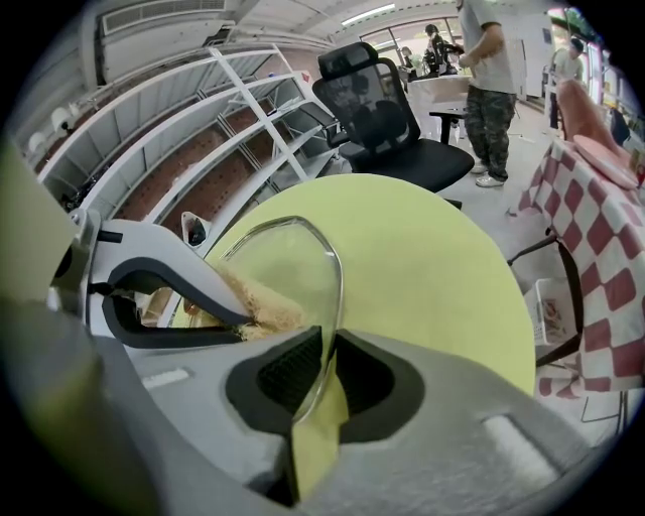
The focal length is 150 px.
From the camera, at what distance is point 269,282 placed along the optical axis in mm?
183

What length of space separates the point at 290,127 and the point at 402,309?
2.98 m

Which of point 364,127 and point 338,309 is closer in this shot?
point 338,309

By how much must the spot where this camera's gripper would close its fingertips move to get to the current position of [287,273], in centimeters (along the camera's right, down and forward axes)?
(-3.8, -2.9, 7.0)

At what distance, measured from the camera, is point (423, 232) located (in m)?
0.13

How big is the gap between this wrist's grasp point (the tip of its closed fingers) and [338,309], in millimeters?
22

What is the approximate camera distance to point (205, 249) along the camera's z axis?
0.95 m

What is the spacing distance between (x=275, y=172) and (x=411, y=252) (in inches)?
95.81

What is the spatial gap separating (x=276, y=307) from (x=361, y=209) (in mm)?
145

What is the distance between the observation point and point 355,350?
8.2 cm

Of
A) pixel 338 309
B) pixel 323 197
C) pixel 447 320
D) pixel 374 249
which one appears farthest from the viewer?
pixel 323 197

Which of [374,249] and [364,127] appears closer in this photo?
[374,249]

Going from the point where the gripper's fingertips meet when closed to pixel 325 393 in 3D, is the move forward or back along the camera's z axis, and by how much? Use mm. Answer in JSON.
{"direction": "back", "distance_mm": 22}

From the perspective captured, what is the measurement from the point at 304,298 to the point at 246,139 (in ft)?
7.68

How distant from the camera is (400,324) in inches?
3.76

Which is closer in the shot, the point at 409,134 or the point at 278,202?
the point at 278,202

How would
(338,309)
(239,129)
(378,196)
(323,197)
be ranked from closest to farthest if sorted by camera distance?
(338,309) < (378,196) < (323,197) < (239,129)

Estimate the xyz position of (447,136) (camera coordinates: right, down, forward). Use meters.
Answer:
(0.668, -0.639, 0.573)

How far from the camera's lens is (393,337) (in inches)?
3.64

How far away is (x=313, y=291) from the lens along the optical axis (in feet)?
0.48

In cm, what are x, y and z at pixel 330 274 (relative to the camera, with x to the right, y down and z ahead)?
(0.4, 2.1, 14.7)

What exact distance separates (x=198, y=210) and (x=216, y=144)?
0.84 metres

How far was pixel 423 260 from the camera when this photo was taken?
112 millimetres

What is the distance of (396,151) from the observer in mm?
772

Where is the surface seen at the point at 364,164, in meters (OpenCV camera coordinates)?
(0.197, -0.454, 0.706)

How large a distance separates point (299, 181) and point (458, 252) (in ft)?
6.99

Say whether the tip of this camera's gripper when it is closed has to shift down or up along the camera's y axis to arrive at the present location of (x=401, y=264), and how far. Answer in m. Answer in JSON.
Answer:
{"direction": "up", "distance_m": 0.044}
